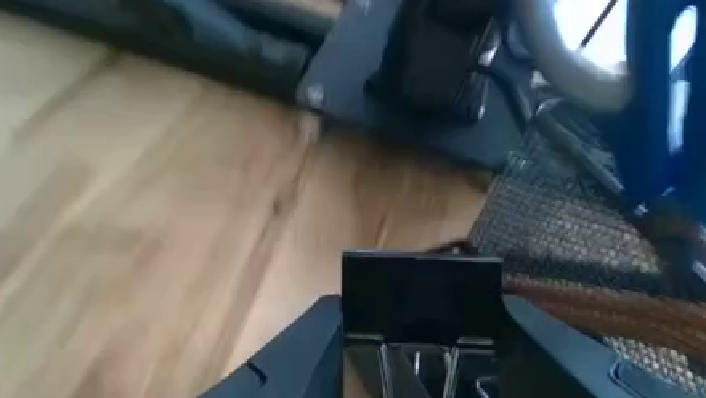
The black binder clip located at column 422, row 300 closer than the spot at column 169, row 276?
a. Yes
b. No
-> a.
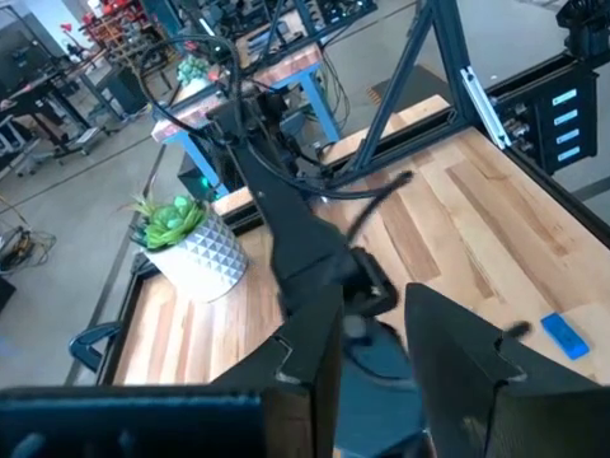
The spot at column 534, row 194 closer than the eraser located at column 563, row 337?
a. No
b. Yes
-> a.
